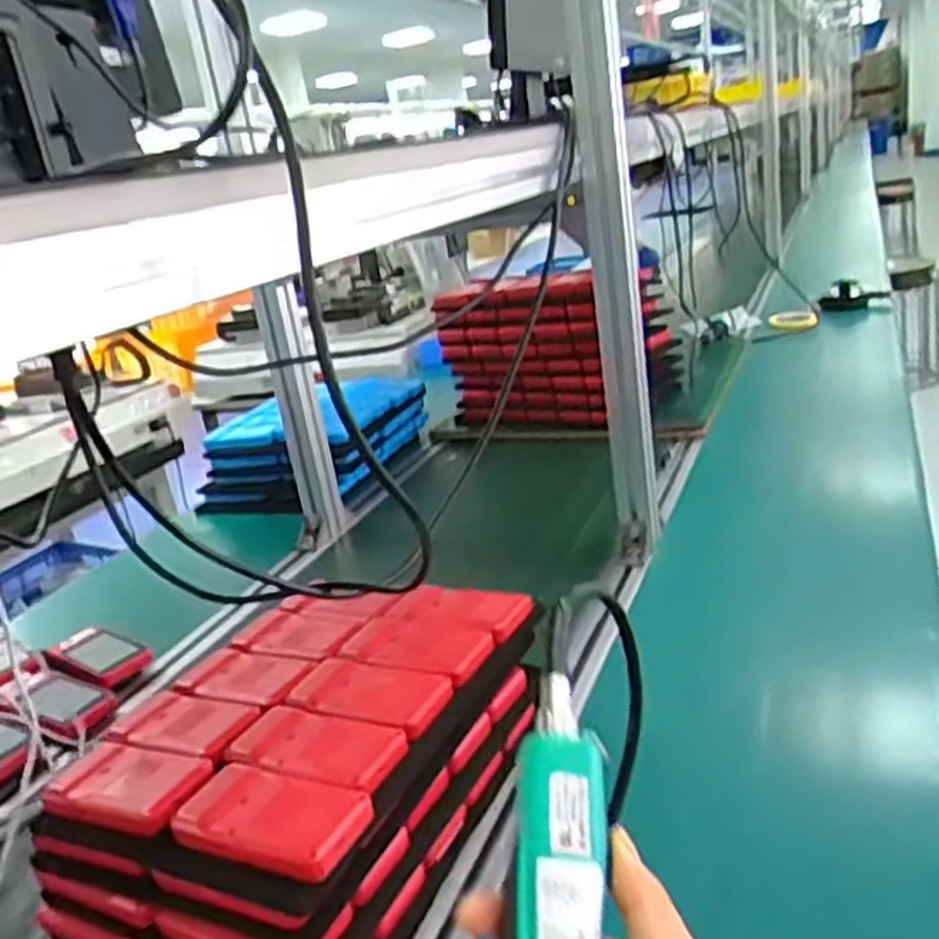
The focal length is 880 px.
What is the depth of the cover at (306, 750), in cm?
60.8
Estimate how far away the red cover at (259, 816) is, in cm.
54.9
